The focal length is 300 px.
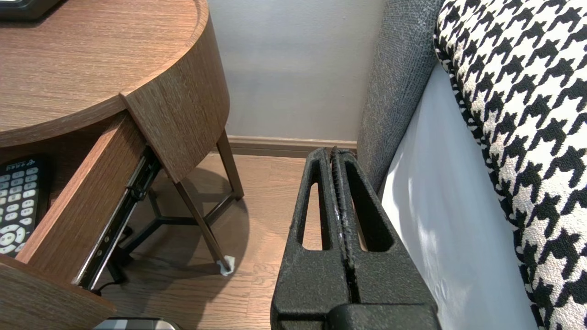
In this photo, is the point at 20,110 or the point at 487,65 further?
the point at 20,110

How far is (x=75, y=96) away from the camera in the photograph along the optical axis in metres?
0.290

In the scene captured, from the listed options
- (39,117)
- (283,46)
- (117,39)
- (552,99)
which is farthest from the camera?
(283,46)

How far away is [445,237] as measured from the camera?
279mm

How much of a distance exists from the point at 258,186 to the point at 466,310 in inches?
27.53

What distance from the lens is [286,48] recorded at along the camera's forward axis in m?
0.654

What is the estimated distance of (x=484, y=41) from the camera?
189 mm

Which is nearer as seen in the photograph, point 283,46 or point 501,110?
point 501,110

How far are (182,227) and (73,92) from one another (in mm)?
584

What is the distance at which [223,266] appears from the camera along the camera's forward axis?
0.711 meters

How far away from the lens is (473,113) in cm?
19.4

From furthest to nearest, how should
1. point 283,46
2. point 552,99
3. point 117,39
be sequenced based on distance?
point 283,46, point 117,39, point 552,99

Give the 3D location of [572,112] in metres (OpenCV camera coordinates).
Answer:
(0.132, -0.025, 0.139)

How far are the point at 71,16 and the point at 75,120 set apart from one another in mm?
227

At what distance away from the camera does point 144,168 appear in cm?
34.6

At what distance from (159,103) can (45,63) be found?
0.474 ft

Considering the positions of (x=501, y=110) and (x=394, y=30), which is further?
(x=394, y=30)

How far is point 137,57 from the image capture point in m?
0.329

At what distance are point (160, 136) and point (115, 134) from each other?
5.1 cm

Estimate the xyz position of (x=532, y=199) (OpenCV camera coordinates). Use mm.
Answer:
(132, 18, 163)

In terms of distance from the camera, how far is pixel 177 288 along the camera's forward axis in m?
0.714

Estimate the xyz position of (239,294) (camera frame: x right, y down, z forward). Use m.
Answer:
(-0.130, 0.303, 0.697)

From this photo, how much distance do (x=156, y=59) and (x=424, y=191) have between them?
329 mm
